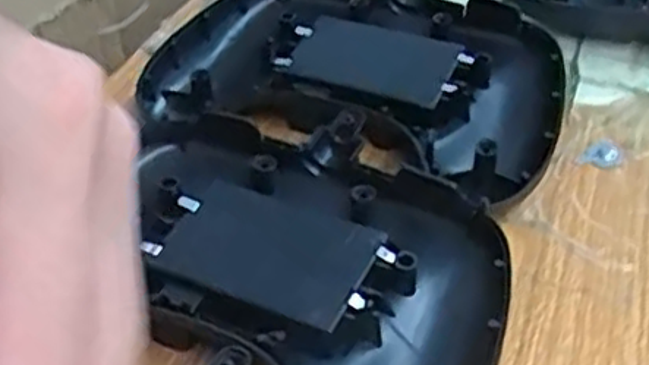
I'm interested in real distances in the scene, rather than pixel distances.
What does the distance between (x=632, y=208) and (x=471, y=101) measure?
0.06m

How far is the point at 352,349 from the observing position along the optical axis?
20.3 centimetres

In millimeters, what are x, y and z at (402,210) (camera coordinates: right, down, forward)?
(21, 7, 232)

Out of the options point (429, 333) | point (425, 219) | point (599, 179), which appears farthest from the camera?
point (599, 179)

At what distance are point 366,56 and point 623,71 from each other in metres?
0.09

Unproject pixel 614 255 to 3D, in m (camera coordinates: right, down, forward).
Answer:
(0.078, 0.020, 0.235)

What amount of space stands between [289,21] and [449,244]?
0.369 ft

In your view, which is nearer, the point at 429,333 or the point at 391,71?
the point at 429,333

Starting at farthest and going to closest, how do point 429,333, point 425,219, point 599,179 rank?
point 599,179, point 425,219, point 429,333

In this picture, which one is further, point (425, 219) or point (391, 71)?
point (391, 71)

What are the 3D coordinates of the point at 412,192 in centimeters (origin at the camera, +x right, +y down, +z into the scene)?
(2.3, 0.3, 23.2)

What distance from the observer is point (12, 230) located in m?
0.11

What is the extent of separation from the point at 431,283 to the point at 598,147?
0.09 m

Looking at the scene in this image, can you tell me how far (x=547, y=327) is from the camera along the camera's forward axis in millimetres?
217

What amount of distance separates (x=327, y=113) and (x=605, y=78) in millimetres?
102

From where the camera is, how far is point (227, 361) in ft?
0.61

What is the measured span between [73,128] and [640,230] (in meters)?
0.17

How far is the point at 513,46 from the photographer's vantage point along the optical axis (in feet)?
0.94

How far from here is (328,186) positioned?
243 millimetres

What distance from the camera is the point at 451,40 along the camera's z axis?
29.4 centimetres

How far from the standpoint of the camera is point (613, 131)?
0.906ft

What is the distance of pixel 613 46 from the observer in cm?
31.0

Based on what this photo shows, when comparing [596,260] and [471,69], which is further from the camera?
[471,69]
